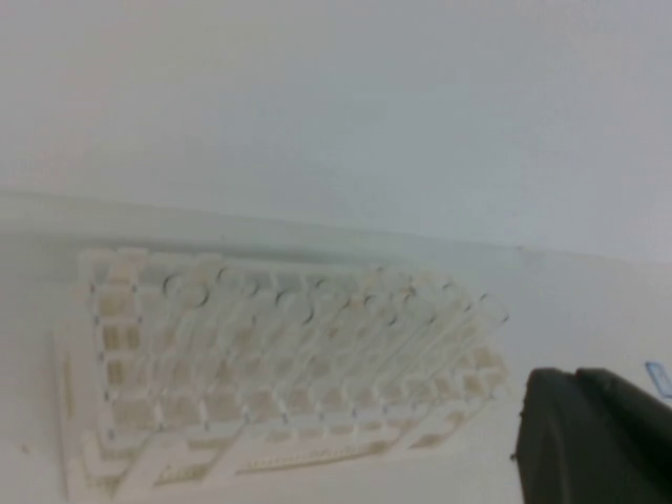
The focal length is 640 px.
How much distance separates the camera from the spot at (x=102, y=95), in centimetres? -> 34.6 cm.
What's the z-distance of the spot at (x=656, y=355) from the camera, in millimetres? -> 541 mm.
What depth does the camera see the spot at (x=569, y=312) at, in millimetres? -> 528 mm.
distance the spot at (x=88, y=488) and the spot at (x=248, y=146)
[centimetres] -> 21.0 cm.
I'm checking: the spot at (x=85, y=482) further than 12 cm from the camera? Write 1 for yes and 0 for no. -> 1
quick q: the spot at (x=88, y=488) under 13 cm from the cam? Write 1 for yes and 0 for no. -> 0
